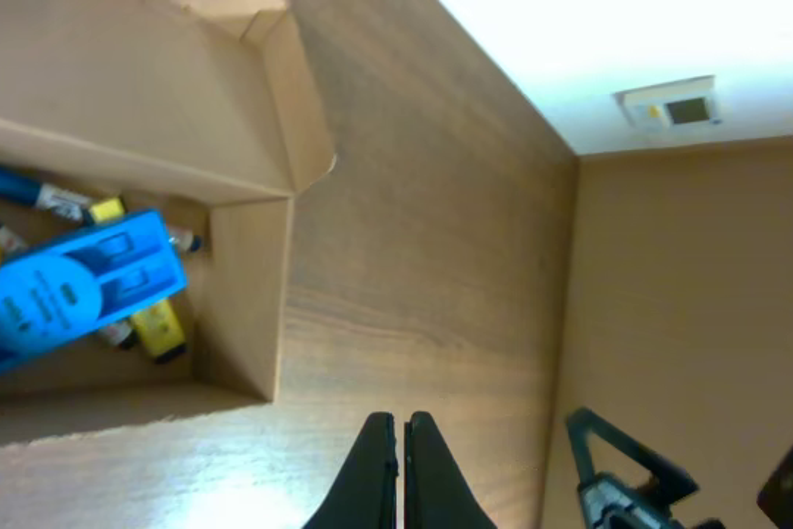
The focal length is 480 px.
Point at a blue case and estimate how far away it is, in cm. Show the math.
Location: (104, 271)
Edges: (24, 255), (63, 343)
Apparent span = sqrt((63 - 24)**2 + (343 - 255)**2) = 96 px
True span ~ 5.1 cm
Depth = focal length * true span / apparent span = 480 * 5.1 / 96 = 25.5 cm
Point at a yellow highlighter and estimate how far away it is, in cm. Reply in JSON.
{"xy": [154, 322], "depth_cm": 31.5}
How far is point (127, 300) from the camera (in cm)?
27.8
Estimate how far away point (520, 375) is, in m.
0.797
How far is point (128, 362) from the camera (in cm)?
31.7
